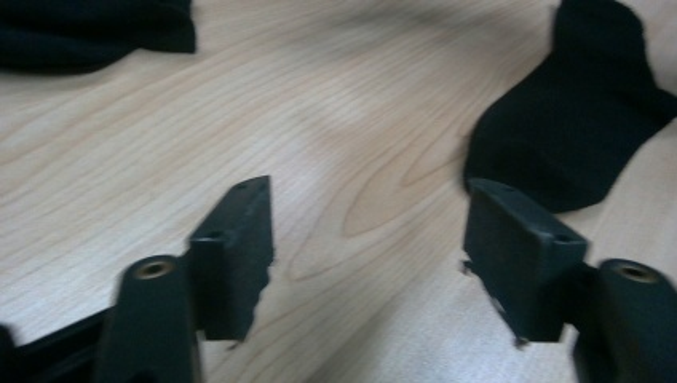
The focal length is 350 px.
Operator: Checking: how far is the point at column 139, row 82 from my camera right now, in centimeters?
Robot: Somewhere near 16.8 cm.
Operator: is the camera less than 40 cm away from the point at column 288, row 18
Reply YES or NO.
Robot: YES
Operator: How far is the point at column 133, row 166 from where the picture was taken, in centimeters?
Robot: The camera is 14.1 cm from the point at column 133, row 166.
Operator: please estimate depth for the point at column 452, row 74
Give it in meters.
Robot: Estimated at 0.218 m.
